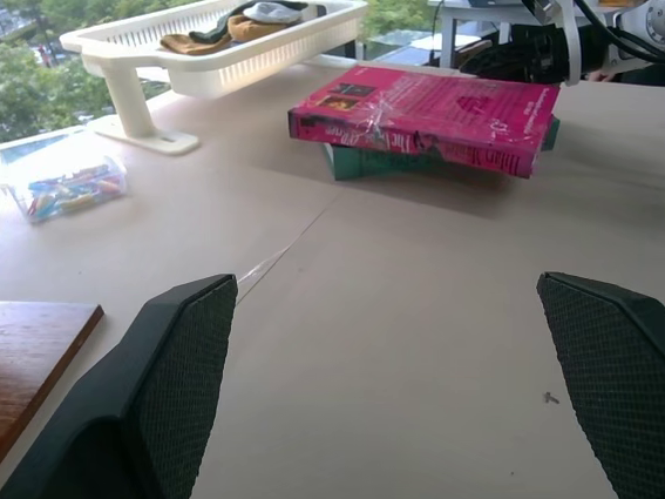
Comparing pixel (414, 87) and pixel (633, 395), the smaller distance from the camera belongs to pixel (633, 395).
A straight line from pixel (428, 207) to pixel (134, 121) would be 356 millimetres long.
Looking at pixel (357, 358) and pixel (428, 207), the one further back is pixel (428, 207).
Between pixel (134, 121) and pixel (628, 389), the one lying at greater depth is pixel (134, 121).
